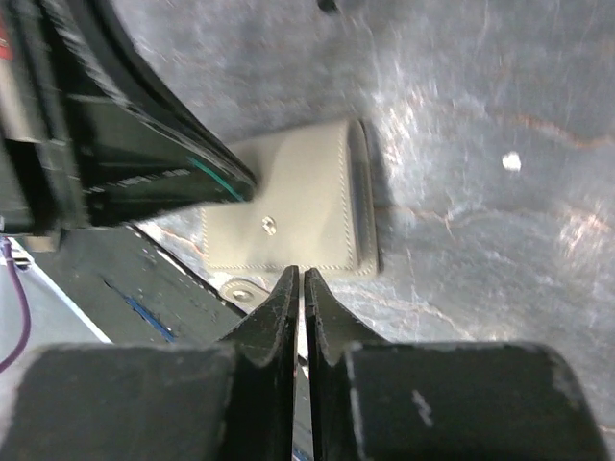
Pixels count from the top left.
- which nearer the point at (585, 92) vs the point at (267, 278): The point at (585, 92).
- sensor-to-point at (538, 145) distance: 149 millimeters.
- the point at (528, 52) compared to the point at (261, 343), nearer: The point at (261, 343).
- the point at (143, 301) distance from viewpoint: 305 millimeters.
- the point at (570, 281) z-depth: 151 millimeters.
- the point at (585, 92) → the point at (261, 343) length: 148 millimeters.
